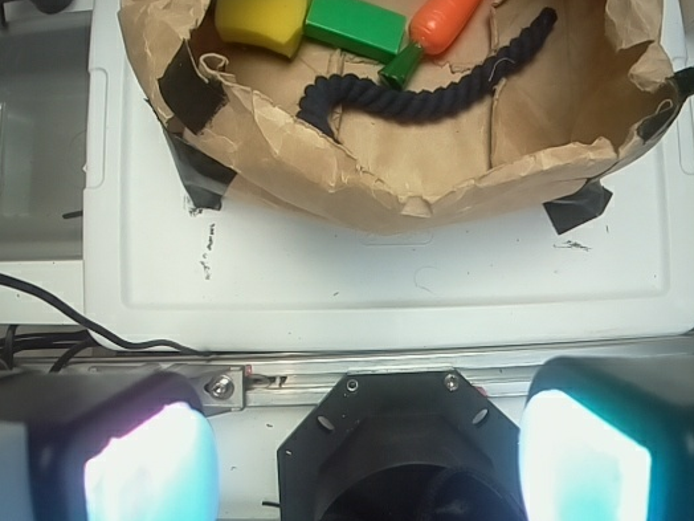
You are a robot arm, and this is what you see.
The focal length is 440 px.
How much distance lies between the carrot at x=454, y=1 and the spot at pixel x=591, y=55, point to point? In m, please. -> 0.096 meters
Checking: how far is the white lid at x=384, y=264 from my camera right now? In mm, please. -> 284 millimeters
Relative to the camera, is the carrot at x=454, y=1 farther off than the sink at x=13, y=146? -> No
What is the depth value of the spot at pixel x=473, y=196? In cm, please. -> 16.3 centimeters
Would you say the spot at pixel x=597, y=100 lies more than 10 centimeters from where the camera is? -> Yes
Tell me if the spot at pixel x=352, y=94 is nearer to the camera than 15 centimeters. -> No
